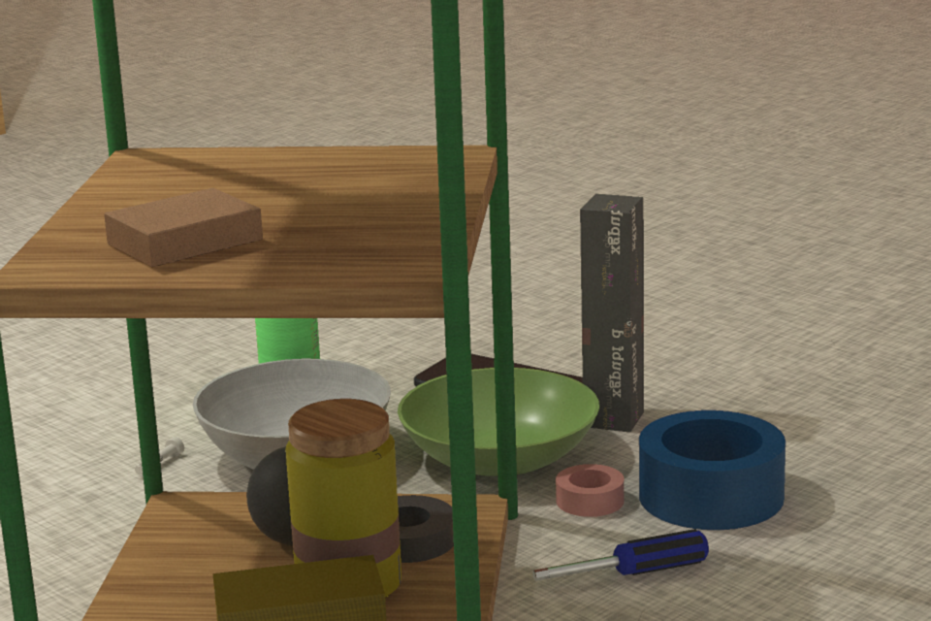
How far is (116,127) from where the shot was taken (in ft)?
4.36

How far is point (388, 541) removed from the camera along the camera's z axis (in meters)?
1.25

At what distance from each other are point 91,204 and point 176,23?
199.0 centimetres

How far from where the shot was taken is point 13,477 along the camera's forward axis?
1.11 metres

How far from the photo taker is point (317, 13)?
318.8 cm

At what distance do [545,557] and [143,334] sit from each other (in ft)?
1.11

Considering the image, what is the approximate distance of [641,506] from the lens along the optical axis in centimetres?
142.3

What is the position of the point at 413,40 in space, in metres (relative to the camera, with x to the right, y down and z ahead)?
(-0.082, -0.426, 2.964)

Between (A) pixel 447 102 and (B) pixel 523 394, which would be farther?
(B) pixel 523 394

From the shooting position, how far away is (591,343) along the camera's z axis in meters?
1.53

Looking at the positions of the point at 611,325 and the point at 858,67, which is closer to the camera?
the point at 611,325

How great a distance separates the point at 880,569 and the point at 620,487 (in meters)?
0.20

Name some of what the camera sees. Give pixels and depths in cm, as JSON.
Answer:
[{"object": "bolt", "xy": [170, 449], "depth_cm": 152.5}, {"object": "box", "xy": [613, 308], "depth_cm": 151.4}]

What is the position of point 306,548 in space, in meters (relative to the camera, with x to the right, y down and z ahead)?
(-0.105, 0.158, 1.244)

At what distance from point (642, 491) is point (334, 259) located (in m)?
0.42

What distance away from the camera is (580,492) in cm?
140.5

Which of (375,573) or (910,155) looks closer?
(375,573)

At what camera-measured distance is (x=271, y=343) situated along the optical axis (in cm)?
158.7
